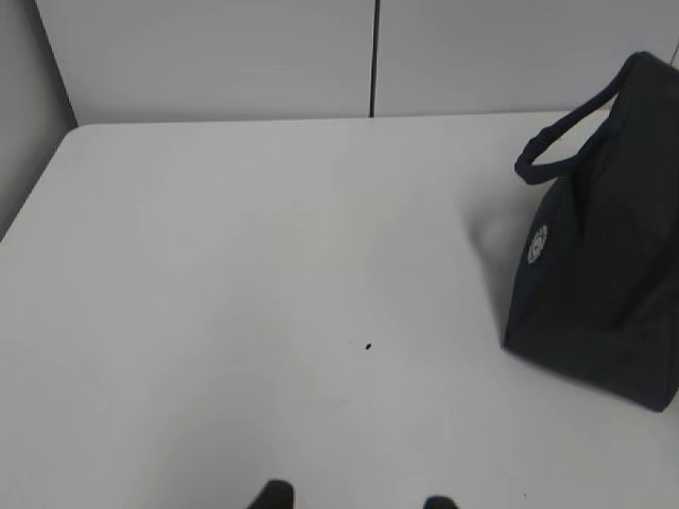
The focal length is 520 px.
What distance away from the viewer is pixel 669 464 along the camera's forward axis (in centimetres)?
38.9

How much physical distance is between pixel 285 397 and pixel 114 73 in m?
0.518

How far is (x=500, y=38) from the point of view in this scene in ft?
2.272

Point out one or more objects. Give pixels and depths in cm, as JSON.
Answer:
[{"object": "lunch bag", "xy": [605, 266], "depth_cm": 37.2}]

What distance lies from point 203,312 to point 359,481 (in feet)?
0.714

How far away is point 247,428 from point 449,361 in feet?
0.591

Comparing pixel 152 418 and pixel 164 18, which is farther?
pixel 164 18

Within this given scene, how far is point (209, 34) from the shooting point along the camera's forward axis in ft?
2.227

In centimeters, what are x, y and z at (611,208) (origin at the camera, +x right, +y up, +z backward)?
(18.5, 2.0, -35.7)

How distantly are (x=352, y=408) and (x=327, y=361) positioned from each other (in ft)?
0.166

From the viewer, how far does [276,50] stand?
69.7cm

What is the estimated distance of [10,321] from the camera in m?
0.505

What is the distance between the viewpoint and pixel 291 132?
73.8 centimetres

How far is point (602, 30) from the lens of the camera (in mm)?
685

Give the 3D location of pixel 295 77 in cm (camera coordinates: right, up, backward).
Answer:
(-6.1, 22.1, -72.6)

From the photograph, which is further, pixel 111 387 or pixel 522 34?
pixel 522 34

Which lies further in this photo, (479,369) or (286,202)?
(286,202)

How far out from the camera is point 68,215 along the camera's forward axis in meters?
0.618
